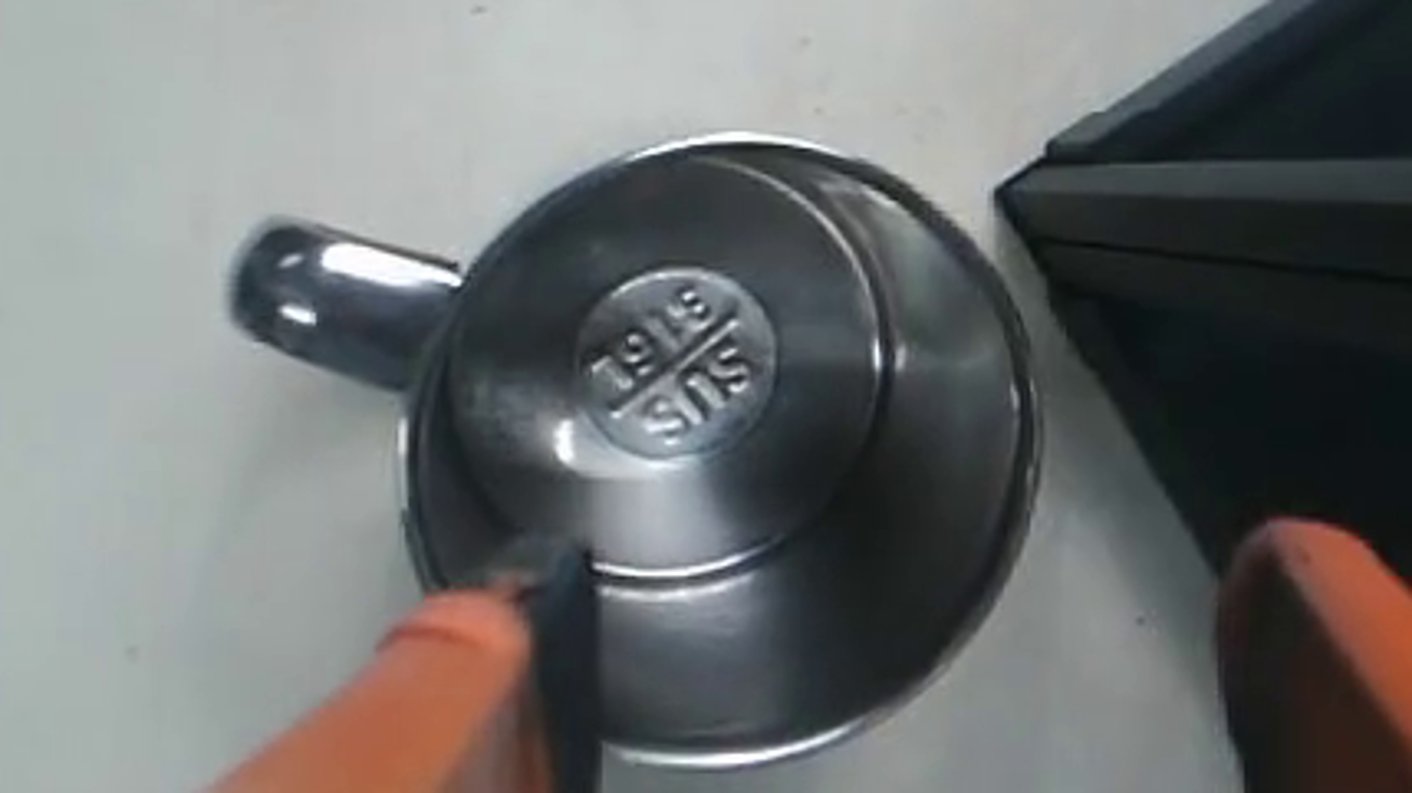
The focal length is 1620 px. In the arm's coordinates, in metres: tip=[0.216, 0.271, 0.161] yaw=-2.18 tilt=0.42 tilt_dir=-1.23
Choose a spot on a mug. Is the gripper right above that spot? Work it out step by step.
Mug: at (722, 435)
Spot straight below the gripper: (684, 379)
Offset right in the image ≈ 0.007 m
Offset up in the image ≈ -0.010 m
Image right, in the arm's axes = (cos(yaw), sin(yaw)) = (cos(-2.18), sin(-2.18)) = (-0.572, -0.820)
Image up, in the arm's axes = (-sin(yaw), cos(yaw)) = (0.820, -0.572)
Move = offset right * image right + offset up * image up = 0.007 * (-0.572, -0.820) + (-0.010) * (0.820, -0.572) = (-0.012, 0.000) m
New position = tip + move = (0.216, 0.271) + (-0.012, 0.000) = (0.204, 0.271) m
Length of the move = sqrt((-0.012)^2 + 0.000^2) = 0.012 m
Lined up (within 0.02 m)? 0.012 < 0.02, so yes
